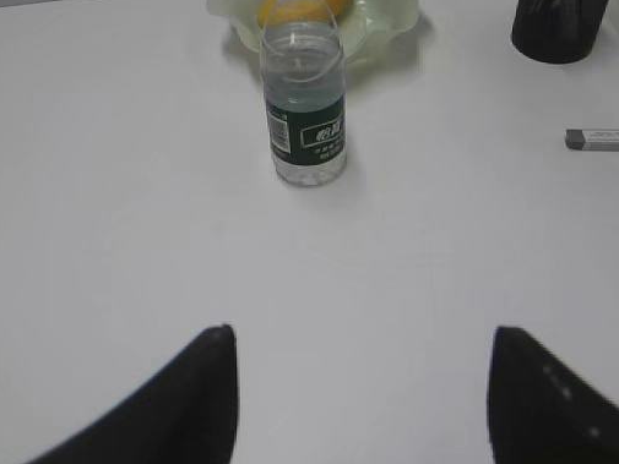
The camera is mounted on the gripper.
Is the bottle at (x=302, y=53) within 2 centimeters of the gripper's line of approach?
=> No
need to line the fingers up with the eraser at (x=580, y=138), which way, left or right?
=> Right
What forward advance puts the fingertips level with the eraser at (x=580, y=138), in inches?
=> ~15.0 inches
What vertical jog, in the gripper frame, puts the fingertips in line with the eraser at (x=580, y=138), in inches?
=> 1.9 inches down
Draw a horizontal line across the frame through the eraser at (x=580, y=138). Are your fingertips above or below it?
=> Below
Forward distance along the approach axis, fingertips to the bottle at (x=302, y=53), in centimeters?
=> ~30.6 centimeters
